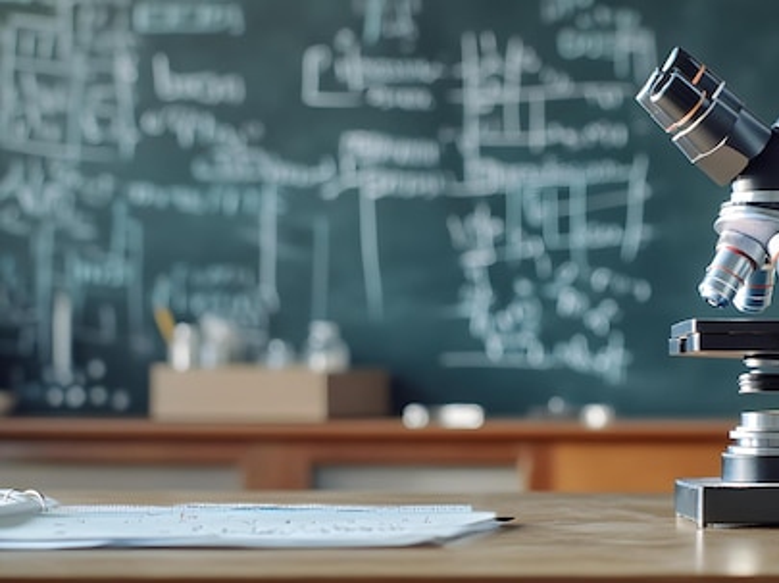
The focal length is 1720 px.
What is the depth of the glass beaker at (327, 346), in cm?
356.1
